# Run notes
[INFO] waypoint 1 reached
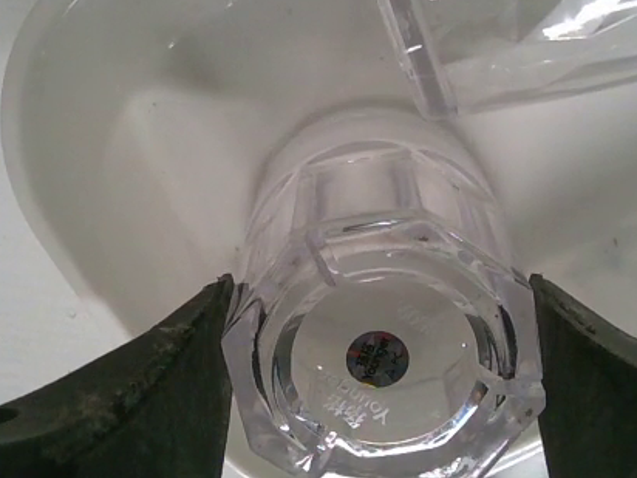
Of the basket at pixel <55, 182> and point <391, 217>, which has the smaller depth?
point <391, 217>

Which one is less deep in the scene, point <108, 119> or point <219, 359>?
point <219, 359>

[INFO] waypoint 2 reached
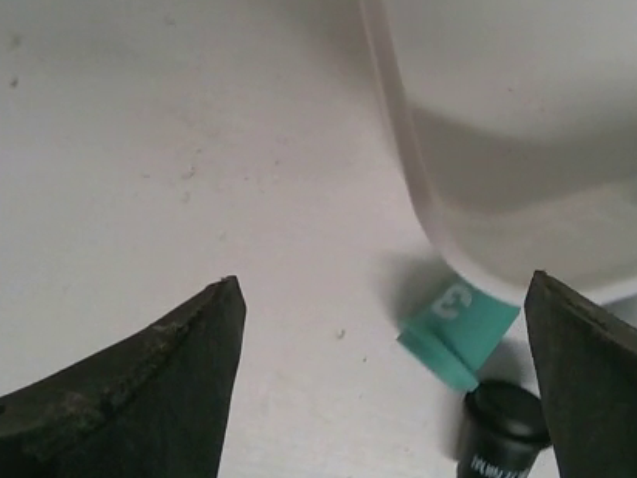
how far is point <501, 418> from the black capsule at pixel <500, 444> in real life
0.9 cm

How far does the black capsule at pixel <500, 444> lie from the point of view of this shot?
22.6 cm

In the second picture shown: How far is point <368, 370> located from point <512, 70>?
13.1 cm

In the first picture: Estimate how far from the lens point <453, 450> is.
12.6 cm

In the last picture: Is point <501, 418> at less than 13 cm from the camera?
no

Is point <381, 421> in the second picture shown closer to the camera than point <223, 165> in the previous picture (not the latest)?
no

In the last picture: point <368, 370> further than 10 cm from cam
yes

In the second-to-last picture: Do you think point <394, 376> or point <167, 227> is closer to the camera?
point <394, 376>

